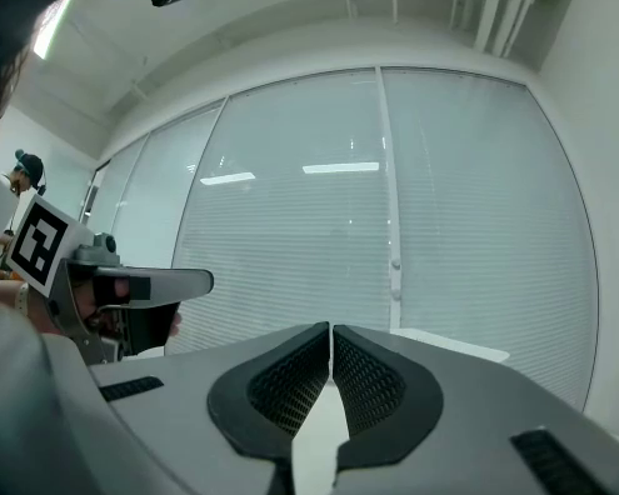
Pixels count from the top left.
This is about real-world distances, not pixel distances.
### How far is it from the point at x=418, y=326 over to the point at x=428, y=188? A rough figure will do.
~52 cm

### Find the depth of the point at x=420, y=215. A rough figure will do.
~62 cm

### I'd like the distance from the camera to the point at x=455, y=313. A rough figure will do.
~52 cm

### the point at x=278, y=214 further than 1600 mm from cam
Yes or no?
no

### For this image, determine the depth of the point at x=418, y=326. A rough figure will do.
~55 cm

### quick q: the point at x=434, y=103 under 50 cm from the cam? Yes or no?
no

